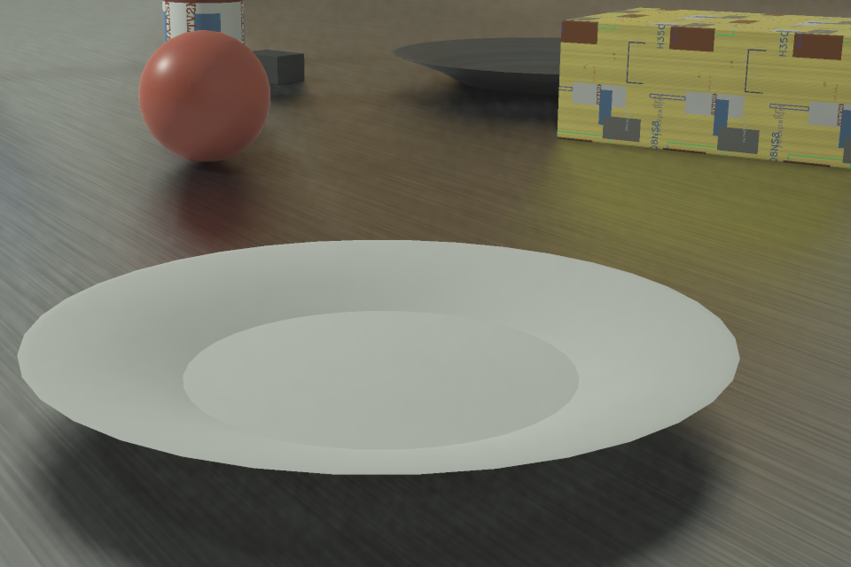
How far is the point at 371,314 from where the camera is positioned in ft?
1.315

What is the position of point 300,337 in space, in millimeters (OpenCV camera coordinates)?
(-37, 16, 379)

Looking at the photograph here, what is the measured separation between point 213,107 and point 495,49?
1.618 feet

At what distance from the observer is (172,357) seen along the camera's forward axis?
1.167 ft

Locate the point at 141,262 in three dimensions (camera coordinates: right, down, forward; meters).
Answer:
(-0.105, -0.008, 0.472)

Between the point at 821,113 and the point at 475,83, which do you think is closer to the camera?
the point at 821,113

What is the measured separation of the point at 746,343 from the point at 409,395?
118 millimetres

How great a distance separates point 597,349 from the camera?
362 mm

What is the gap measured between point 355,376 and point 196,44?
1.076ft

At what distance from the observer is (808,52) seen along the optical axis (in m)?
0.655

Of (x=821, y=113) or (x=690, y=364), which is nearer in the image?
(x=690, y=364)

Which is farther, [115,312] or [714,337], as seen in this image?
[115,312]

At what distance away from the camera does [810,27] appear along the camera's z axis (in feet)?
2.252

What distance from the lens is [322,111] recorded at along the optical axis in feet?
2.721

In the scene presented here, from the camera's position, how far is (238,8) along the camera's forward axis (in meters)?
0.836

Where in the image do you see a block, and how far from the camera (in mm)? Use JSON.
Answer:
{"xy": [282, 66], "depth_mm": 948}

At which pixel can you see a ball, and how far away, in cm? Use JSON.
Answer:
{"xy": [204, 96], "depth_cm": 62.0}

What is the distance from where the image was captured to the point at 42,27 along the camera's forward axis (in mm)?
1372

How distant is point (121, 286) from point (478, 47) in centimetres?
72.6
